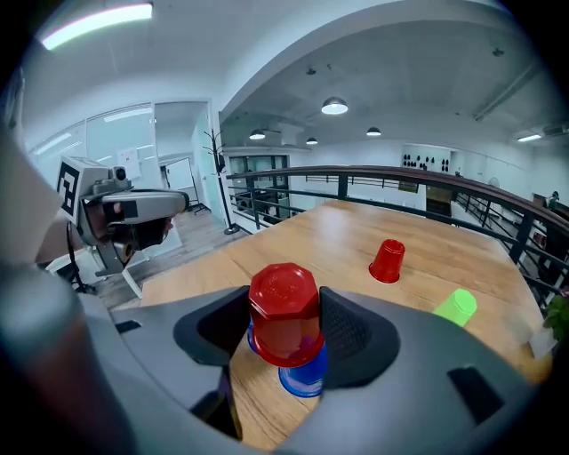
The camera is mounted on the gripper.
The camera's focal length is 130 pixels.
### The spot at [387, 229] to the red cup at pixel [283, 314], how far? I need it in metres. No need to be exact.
0.53 metres.

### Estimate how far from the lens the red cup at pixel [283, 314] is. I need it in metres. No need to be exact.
0.07 metres.

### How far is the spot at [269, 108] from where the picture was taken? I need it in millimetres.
3886 millimetres.

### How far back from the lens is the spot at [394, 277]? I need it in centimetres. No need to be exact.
23 centimetres.

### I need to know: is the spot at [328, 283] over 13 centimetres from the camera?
Yes.

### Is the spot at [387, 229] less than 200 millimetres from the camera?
No.

